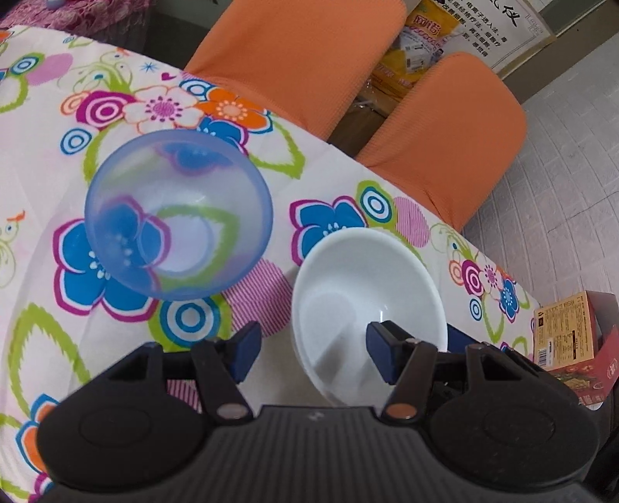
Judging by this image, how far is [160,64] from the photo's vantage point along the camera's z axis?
0.662ft

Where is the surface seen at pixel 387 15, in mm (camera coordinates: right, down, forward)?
(138, -490, 417)

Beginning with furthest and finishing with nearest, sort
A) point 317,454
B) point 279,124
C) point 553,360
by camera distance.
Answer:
point 553,360 > point 279,124 > point 317,454

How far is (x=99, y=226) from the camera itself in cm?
10.7

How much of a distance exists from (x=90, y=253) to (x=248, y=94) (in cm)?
57.3

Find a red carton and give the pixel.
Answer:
(572, 348)

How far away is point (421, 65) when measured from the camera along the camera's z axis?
0.769m

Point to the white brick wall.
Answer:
[572, 174]

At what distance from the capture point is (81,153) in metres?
0.140

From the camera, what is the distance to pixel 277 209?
0.207 meters

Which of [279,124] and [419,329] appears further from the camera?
[279,124]

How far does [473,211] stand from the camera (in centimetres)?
74.1

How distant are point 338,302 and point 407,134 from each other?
22.15 inches

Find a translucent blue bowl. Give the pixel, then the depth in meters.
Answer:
(178, 221), 0.165 meters

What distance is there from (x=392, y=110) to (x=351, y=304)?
0.838m

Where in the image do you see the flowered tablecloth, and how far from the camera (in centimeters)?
[329, 170], 25.0 centimeters

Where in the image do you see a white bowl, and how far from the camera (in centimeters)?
(368, 294), 20.1 centimeters

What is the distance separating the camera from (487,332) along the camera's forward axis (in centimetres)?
28.8

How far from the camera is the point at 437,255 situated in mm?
285

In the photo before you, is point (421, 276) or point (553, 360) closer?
point (421, 276)

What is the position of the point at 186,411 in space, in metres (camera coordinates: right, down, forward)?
(-0.031, 0.036, 0.055)

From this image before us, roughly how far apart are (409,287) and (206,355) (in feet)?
0.477
